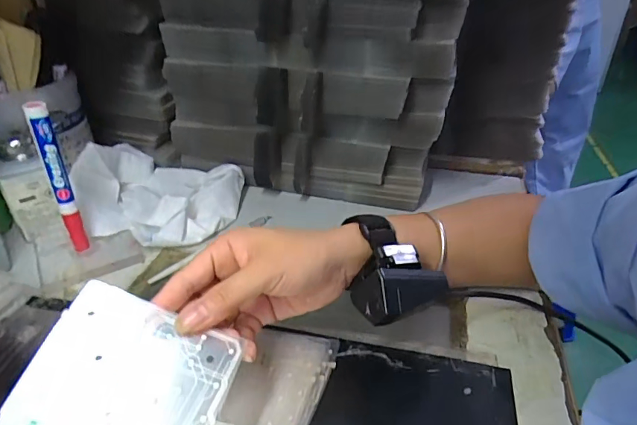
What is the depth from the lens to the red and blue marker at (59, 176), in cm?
38.7
